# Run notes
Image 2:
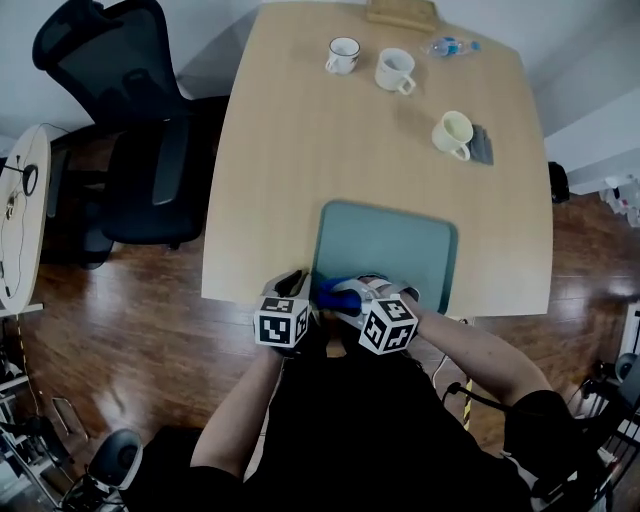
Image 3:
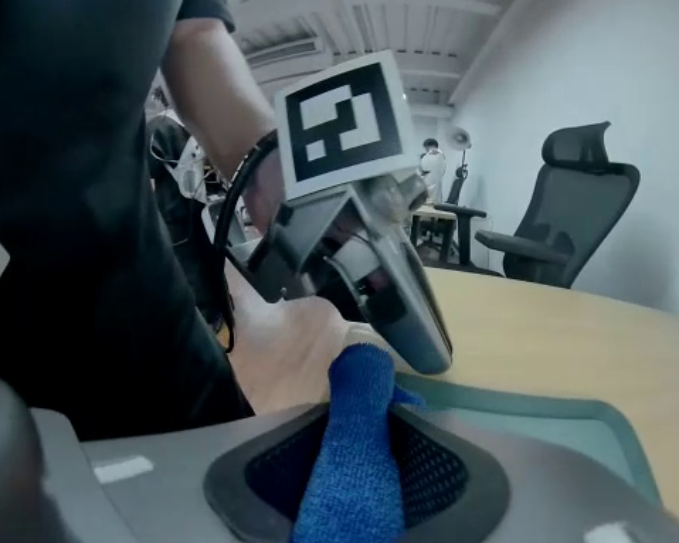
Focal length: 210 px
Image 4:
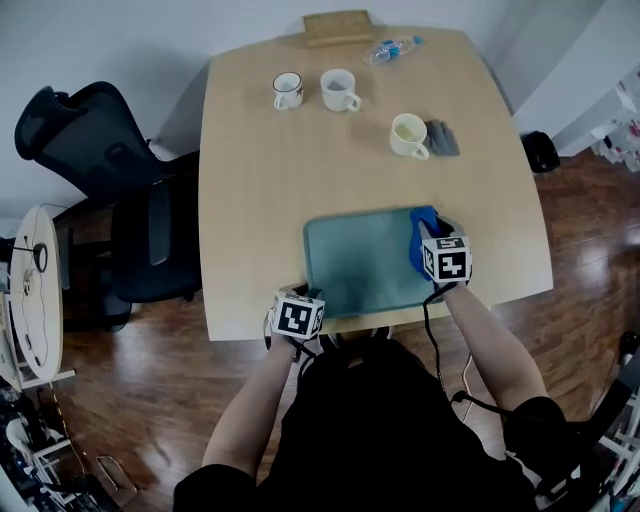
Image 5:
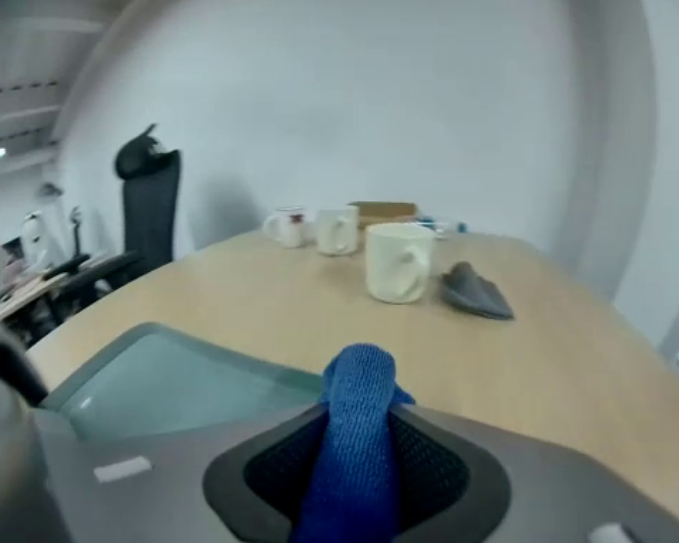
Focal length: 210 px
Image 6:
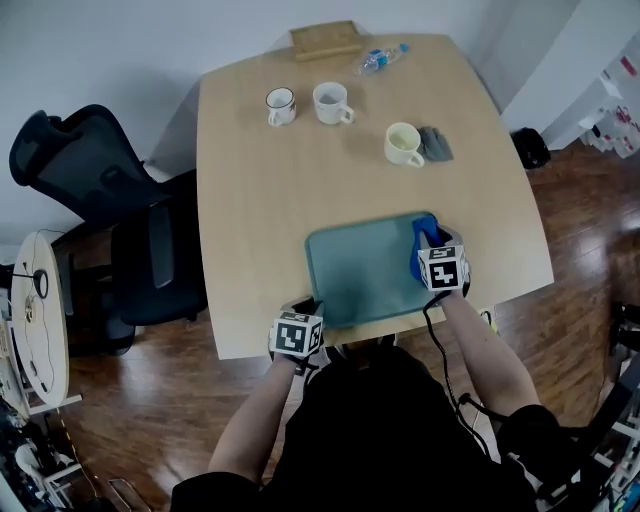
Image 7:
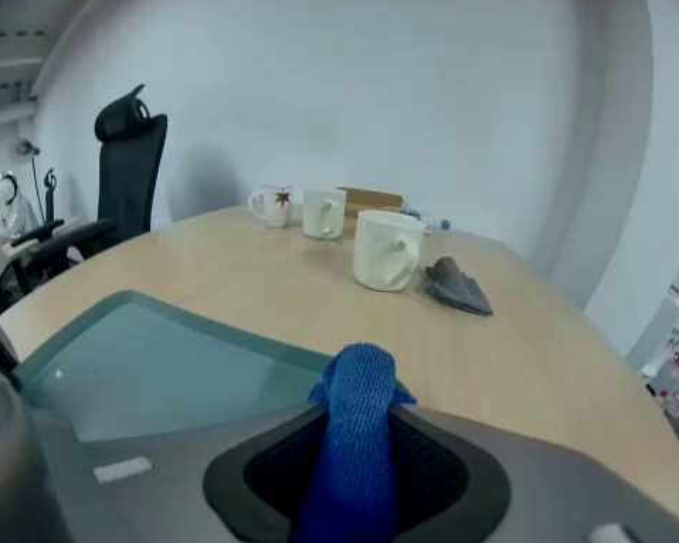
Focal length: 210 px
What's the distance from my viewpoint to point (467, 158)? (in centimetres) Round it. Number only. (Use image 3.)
250
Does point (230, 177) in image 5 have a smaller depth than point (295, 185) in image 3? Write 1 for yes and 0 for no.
0
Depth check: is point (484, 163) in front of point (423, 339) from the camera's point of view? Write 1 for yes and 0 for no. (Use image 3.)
0
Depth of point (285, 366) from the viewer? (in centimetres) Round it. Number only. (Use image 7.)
15
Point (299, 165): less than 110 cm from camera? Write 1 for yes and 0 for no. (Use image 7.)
1
